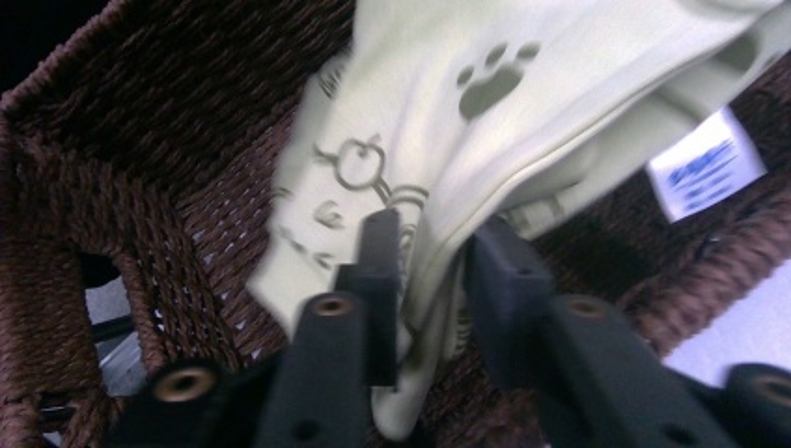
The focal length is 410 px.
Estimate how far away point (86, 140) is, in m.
0.237
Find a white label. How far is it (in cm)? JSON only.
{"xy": [706, 165], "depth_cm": 17.0}
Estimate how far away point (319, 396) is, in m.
0.052
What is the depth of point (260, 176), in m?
0.280
